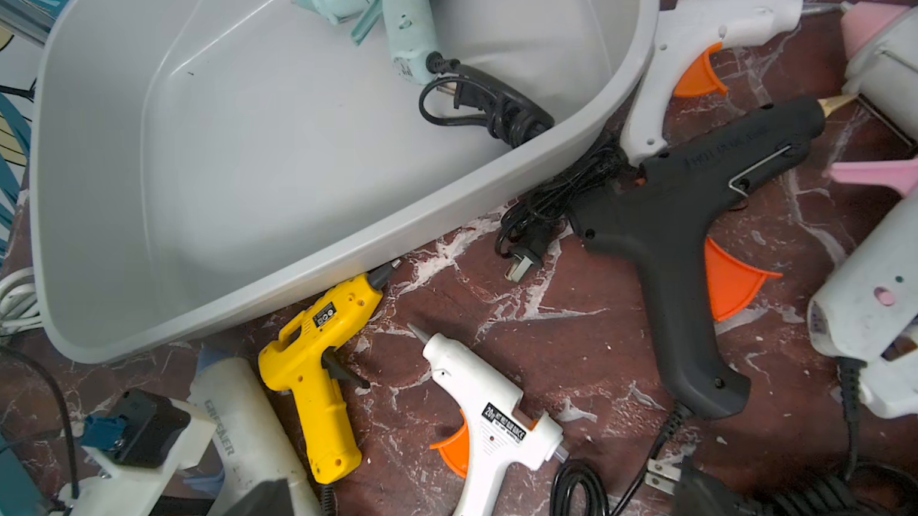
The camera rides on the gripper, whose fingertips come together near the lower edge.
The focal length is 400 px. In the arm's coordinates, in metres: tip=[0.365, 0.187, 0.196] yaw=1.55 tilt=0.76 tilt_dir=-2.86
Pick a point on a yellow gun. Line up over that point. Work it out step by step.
Yellow gun: pixel (299, 362)
Where the gripper would land: (554, 430)
Offset right in the picture ≈ -0.185 m
Offset up in the picture ≈ 0.039 m
Picture right, in the arm's axes = (cos(yaw), sin(yaw)) = (cos(1.55), sin(1.55)) = (0.021, 1.000)
Picture up, in the arm's axes = (-sin(yaw), cos(yaw)) = (-1.000, 0.021)
Move = offset right × picture right + offset up × picture up = -0.185 × (0.021, 1.000) + 0.039 × (-1.000, 0.021) = (-0.043, -0.184) m
Goal = tip + move = (0.365, 0.187) + (-0.043, -0.184) = (0.322, 0.003) m
Distance to move = √((-0.043)² + (-0.184)²) = 0.189 m
Lined up before moving (within 0.02 m)? 0.189 ≥ 0.02, so no
